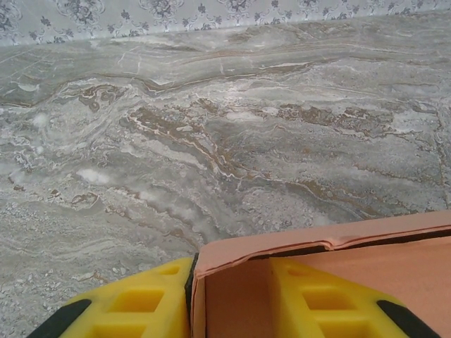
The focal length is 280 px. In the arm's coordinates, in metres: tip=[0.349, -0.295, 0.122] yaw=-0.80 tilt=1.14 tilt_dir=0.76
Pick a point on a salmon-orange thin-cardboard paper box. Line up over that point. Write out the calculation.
Salmon-orange thin-cardboard paper box: at (397, 256)
Spot straight below the gripper: (232, 273)
Gap right in the picture ≈ 0.063 m
Gap up in the picture ≈ 0.009 m
Picture right, in the arm's axes = (cos(yaw), sin(yaw)) = (cos(-0.80), sin(-0.80)) = (0.697, -0.717)
Picture up, in the arm's axes = (-sin(yaw), cos(yaw)) = (0.717, 0.697)
Move = gap right · picture right + gap up · picture up = 0.063 · (0.697, -0.717) + 0.009 · (0.717, 0.697) = (0.050, -0.039) m
New position = tip + move = (0.349, -0.295) + (0.050, -0.039) = (0.399, -0.334) m
Length of the move = √(0.050² + (-0.039)²) = 0.063 m
Lined up before the move (within 0.02 m)? 0.063 ≥ 0.02, so no
